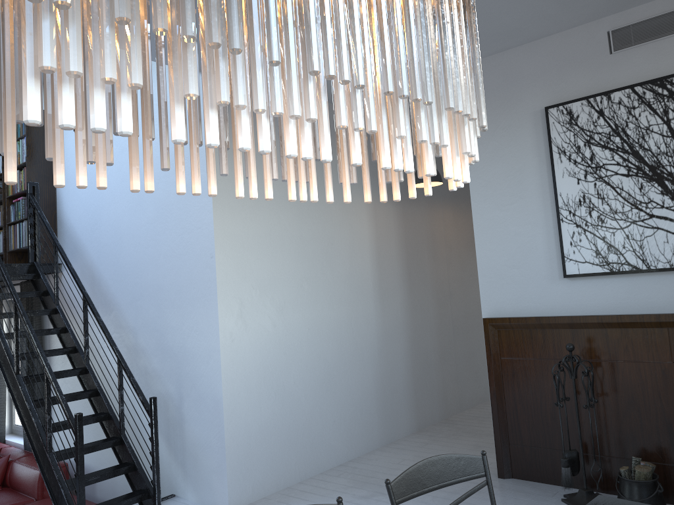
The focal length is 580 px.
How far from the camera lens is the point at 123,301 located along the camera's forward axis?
5191 mm

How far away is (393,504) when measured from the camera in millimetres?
1843

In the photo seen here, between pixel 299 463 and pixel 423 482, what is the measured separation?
3073 millimetres

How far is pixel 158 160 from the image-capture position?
16.0ft

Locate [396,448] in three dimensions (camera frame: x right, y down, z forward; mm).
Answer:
(561, 2063, 5489)

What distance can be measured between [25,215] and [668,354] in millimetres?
5884

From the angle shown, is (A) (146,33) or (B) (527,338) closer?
(A) (146,33)

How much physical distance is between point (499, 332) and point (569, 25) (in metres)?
2.34

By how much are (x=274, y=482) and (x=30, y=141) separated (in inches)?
164

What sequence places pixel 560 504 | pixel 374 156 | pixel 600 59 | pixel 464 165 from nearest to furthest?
1. pixel 464 165
2. pixel 374 156
3. pixel 560 504
4. pixel 600 59

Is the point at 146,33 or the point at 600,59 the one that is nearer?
the point at 146,33

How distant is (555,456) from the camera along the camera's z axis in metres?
4.24

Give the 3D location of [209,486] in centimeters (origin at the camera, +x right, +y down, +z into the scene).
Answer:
(-94, 191, 433)

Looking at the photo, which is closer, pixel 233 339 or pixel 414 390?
pixel 233 339

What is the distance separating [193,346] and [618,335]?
10.1ft

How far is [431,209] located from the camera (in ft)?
22.3

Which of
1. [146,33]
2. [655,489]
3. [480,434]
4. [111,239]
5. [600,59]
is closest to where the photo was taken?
[146,33]

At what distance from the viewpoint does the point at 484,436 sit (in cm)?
567

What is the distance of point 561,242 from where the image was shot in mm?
4249

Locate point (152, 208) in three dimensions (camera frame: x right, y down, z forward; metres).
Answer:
(-1.56, -0.17, 4.93)

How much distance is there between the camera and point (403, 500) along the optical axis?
1.87 m

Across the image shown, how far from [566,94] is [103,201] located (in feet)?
13.5

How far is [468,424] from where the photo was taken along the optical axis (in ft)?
20.3
